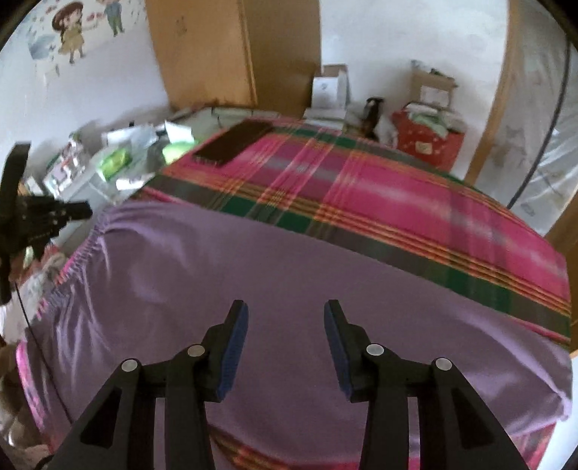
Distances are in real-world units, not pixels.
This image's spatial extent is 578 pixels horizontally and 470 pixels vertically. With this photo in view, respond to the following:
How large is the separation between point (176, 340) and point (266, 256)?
12.1cm

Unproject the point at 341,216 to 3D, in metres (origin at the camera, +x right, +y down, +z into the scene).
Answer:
(0.063, -0.022, 0.273)

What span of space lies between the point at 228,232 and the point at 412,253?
20.9 cm

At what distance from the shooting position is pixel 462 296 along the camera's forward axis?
19.2cm

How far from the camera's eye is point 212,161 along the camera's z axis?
14.07 inches

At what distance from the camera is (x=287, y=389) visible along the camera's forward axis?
0.499 ft

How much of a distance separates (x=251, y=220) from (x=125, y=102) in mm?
1466

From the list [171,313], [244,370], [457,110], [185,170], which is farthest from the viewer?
[457,110]

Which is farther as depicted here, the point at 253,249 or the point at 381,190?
the point at 381,190

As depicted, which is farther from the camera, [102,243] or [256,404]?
[102,243]

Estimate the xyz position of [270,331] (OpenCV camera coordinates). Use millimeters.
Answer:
(-15, 81, 183)

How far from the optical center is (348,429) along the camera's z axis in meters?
0.128

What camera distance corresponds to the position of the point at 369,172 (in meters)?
0.325

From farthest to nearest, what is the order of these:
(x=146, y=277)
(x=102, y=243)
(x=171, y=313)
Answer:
(x=102, y=243), (x=146, y=277), (x=171, y=313)

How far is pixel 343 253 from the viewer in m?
0.230

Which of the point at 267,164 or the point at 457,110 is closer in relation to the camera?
the point at 267,164

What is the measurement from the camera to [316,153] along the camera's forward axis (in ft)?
1.186

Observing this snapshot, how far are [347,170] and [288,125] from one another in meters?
0.180

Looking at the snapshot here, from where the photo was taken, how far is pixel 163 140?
0.754m

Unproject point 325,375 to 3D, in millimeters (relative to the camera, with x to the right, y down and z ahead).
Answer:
(29, 109, 158)

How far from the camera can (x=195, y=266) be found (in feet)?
0.754

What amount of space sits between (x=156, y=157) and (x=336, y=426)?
2.744ft

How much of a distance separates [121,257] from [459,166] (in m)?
1.390
